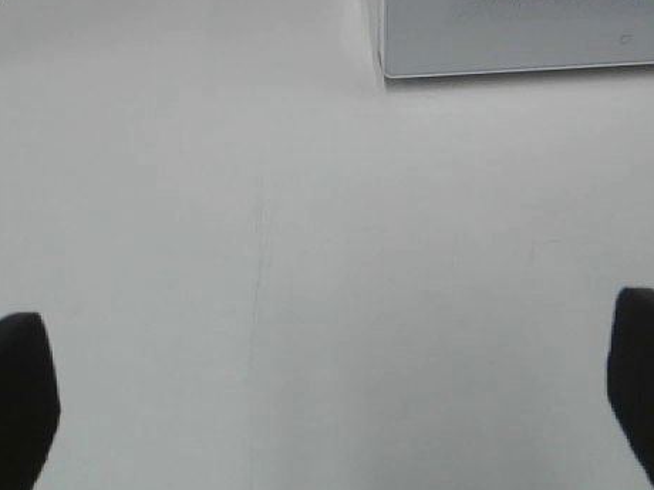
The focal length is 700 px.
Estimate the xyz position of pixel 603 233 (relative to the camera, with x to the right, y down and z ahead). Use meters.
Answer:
(0.175, -0.007, 0.445)

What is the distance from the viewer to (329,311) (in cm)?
42.5

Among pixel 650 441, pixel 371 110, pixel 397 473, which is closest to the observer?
pixel 650 441

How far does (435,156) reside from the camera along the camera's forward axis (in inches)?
19.32

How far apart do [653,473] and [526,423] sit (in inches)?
10.94

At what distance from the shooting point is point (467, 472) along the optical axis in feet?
1.204

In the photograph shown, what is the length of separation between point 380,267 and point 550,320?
0.343 feet

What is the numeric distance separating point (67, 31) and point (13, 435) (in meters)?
0.563

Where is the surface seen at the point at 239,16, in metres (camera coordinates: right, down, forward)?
(-0.077, -0.200, 0.599)

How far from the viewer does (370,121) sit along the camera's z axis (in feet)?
1.689

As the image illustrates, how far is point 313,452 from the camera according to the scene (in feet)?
1.238

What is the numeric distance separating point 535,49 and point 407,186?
0.147 m

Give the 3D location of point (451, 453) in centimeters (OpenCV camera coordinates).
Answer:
(6.4, 10.6, 37.3)

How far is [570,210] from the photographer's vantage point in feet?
1.499

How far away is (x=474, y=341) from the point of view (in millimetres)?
408

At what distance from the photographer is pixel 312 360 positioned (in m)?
0.408

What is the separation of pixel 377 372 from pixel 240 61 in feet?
0.956

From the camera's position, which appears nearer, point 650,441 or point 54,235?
point 650,441

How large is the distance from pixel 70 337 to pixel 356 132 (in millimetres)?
235

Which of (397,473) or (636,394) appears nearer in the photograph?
(636,394)

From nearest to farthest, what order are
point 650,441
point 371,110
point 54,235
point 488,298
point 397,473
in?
point 650,441 → point 397,473 → point 488,298 → point 54,235 → point 371,110

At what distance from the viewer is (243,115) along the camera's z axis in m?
0.527

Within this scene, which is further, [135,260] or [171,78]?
[171,78]
